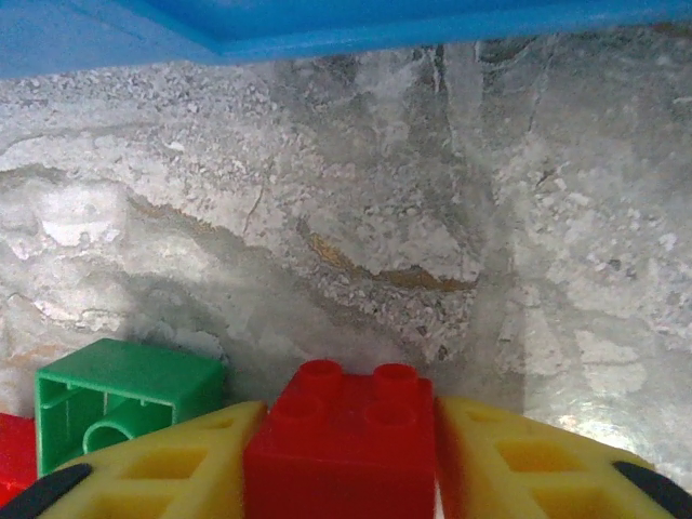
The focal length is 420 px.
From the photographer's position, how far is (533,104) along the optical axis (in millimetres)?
81

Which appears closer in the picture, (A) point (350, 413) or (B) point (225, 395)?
(A) point (350, 413)

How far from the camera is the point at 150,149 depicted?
96 millimetres

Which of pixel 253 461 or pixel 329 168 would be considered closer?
pixel 253 461

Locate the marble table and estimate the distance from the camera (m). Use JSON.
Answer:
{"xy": [378, 195], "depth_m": 0.089}

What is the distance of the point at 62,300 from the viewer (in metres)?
0.11

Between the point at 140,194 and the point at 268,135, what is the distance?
0.03 metres

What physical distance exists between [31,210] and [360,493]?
10.2 centimetres

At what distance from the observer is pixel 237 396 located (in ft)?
0.34

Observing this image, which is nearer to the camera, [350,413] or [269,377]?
[350,413]

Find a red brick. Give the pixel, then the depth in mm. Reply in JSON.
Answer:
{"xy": [341, 454], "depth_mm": 68}

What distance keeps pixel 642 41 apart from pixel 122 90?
106 millimetres

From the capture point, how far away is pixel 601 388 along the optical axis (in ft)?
0.29

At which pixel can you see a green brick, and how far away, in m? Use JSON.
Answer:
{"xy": [119, 406], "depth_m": 0.090}

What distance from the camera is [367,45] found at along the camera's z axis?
6.2cm

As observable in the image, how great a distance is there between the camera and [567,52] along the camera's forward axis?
0.08 metres

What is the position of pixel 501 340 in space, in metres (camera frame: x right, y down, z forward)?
(0.033, 0.017, 0.090)

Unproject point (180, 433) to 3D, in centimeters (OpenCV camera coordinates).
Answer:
(-3.0, 3.1, 7.5)

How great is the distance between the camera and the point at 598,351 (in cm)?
8.7

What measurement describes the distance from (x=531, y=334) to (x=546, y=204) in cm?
2.7
